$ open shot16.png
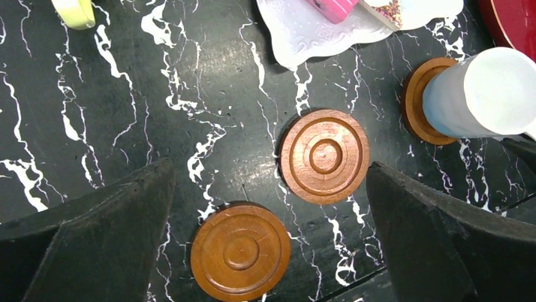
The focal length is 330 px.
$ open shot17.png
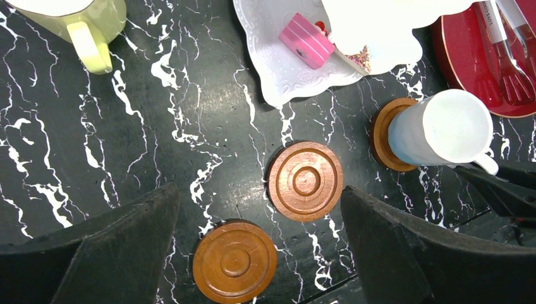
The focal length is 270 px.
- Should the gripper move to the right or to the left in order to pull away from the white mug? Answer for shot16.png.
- left
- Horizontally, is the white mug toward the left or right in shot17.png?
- right
